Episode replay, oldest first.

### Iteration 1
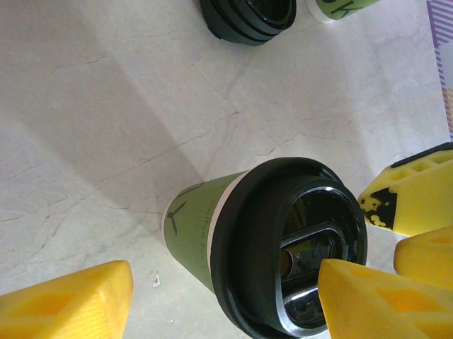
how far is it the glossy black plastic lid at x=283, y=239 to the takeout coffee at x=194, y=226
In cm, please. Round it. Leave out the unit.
5
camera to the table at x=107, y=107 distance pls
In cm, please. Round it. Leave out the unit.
20
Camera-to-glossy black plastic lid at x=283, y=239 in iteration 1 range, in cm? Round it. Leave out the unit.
12
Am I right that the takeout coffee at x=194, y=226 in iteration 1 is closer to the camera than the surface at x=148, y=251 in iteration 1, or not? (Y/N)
Y

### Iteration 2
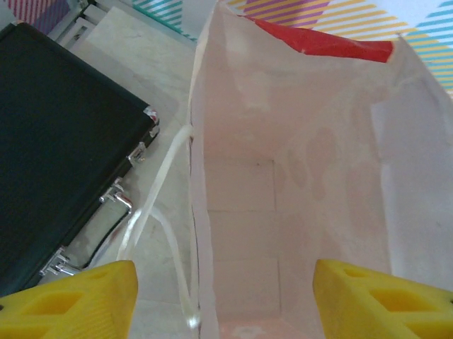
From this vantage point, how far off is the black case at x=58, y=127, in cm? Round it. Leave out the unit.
29

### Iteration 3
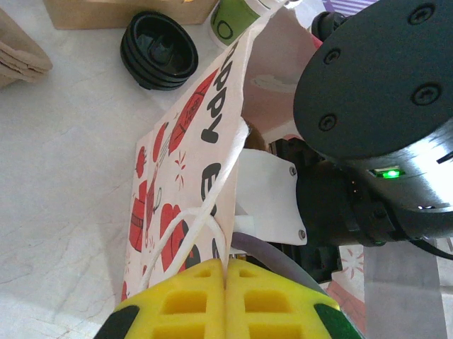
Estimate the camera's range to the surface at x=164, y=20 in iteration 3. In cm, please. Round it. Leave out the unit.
34

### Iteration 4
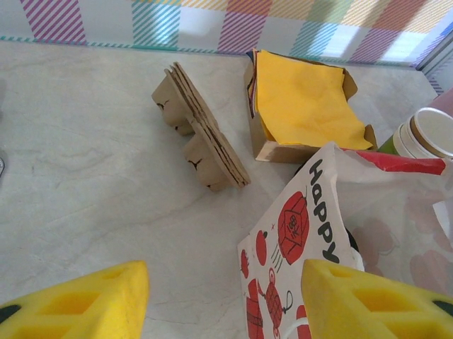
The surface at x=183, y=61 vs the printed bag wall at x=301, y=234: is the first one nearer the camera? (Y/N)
N
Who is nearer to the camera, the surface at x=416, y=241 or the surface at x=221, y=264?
surface at x=416, y=241
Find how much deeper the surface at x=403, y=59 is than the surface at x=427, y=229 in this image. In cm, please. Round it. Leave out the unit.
51
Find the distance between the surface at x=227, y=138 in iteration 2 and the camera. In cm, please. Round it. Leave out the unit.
33
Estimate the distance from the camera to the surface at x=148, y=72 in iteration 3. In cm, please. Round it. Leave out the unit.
31
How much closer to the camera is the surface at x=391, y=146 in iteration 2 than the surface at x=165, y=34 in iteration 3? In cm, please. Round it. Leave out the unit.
17
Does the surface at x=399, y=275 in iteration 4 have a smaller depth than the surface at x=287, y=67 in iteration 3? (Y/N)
N
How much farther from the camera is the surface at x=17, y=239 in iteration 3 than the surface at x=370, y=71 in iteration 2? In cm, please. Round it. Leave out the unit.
8
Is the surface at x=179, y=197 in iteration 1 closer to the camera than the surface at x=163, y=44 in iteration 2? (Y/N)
Y
